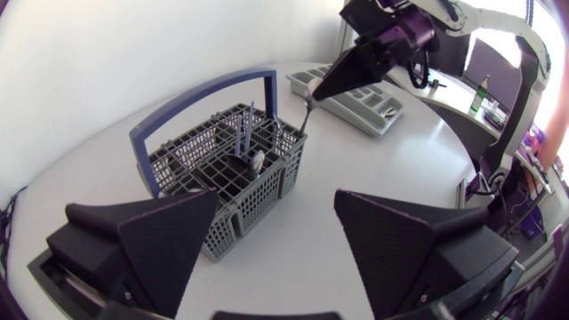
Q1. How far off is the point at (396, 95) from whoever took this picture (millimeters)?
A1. ~757 millimeters

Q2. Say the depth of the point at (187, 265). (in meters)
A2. ~0.063 meters

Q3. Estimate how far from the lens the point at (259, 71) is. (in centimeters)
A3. ~24.6 centimeters

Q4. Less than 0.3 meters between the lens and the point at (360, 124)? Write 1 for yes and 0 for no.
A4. 0

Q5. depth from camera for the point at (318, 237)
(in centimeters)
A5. ~30.0 centimeters

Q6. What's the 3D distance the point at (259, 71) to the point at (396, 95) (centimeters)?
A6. ~76.5 centimeters

